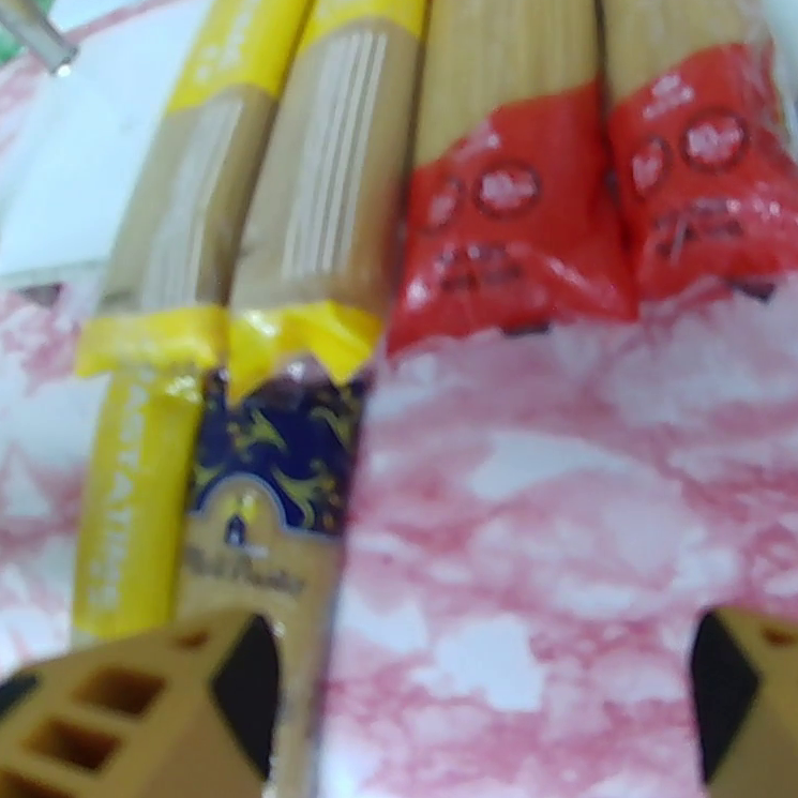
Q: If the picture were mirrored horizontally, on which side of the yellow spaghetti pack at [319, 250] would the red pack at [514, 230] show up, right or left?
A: left
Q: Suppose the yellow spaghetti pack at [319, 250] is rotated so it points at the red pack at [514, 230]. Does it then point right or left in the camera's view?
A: right
